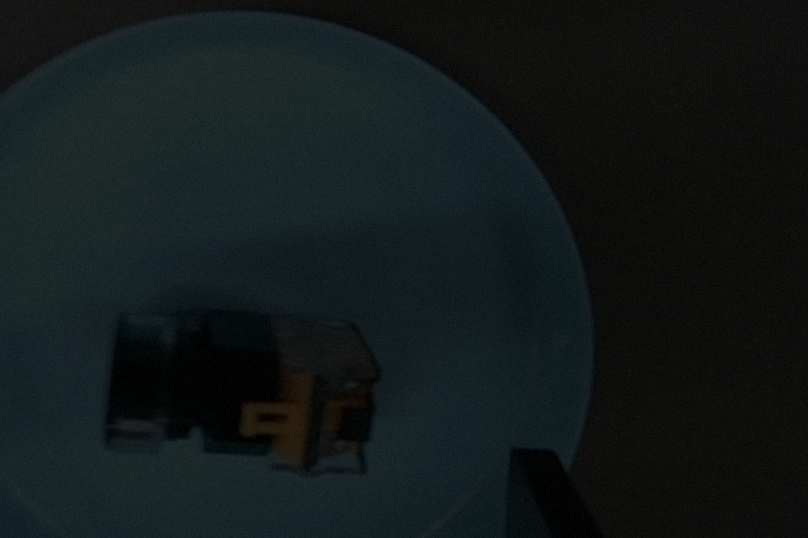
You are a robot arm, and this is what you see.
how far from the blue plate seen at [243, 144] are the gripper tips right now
about 4.0 inches
